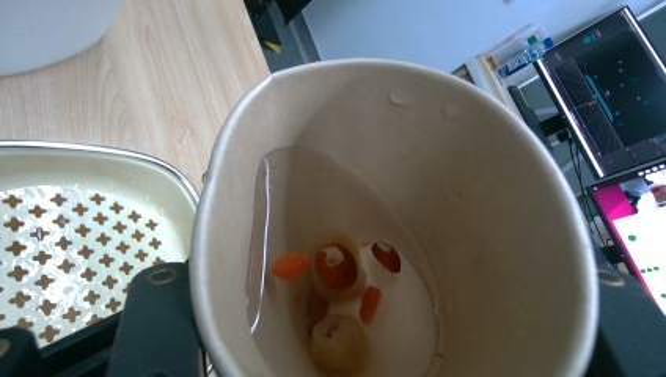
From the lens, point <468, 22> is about 127.4cm away.
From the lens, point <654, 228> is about 139.2cm away.
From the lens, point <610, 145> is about 141.4cm away.
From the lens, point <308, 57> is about 178.7cm away.
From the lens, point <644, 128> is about 133.6cm away.
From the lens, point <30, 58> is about 28.2cm away.
